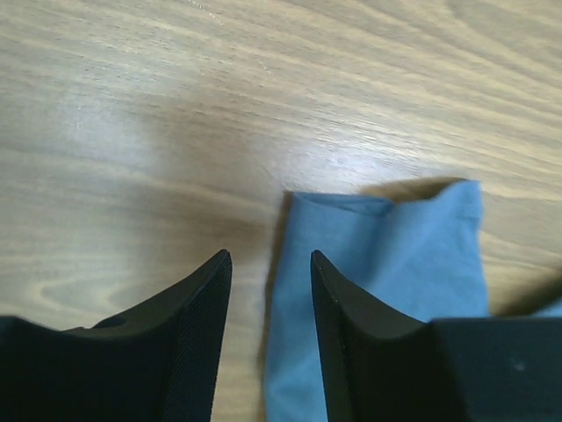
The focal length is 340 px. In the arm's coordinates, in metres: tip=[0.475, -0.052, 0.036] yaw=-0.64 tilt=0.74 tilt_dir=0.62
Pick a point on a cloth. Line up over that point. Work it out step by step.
Cloth: at (410, 252)
Where the gripper would land: (259, 239)
Gap right in the picture ≈ 0.083 m
Gap up in the picture ≈ -0.012 m
Picture right, in the arm's axes = (cos(yaw), sin(yaw)) = (cos(-0.64), sin(-0.64)) = (0.802, -0.597)
Picture up, in the arm's axes = (-sin(yaw), cos(yaw)) = (0.597, 0.802)
Move = gap right × picture right + gap up × picture up = 0.083 × (0.802, -0.597) + (-0.012) × (0.597, 0.802) = (0.059, -0.059) m
New position = tip + move = (0.475, -0.052) + (0.059, -0.059) = (0.534, -0.111) m
Length of the move = √(0.059² + (-0.059)²) = 0.083 m
Lined up to begin with (within 0.02 m)? 0.083 ≥ 0.02, so no
